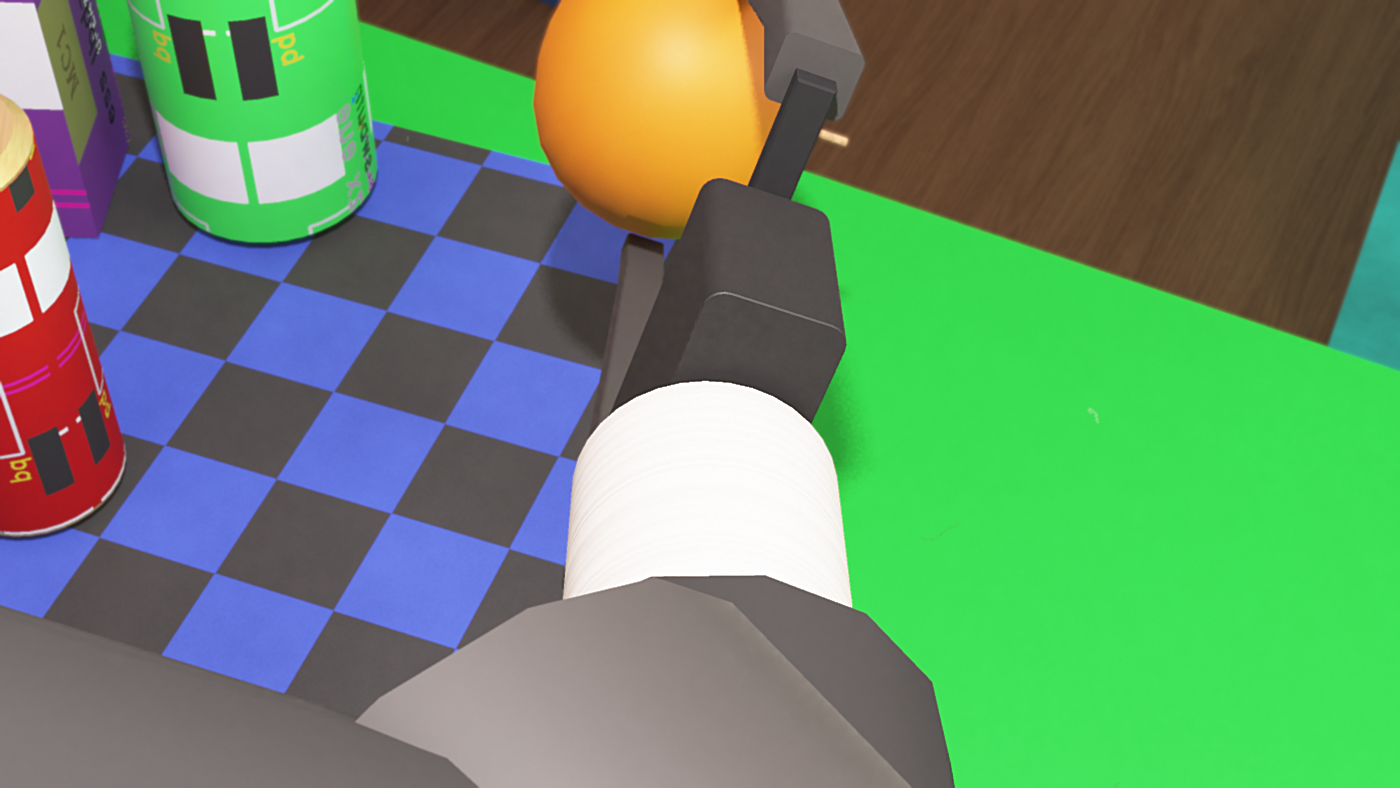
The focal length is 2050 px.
<question>Am I right that the spot at pixel column 745, row 47 is closer to the camera than the spot at pixel column 922, row 714, or not?
1. Yes 2. No</question>
<answer>2</answer>
<question>Distance of the spot at pixel column 865, row 358 from the lens?
1. 0.946 m 2. 0.663 m</question>
<answer>2</answer>
<question>In the actual world, the spot at pixel column 745, row 47 is how far from the spot at pixel column 1169, row 242?
1. 1.286 m 2. 0.633 m</question>
<answer>1</answer>
<question>What distance is the spot at pixel column 1169, row 242 from the camera at?
1. 1.733 m 2. 0.791 m</question>
<answer>1</answer>
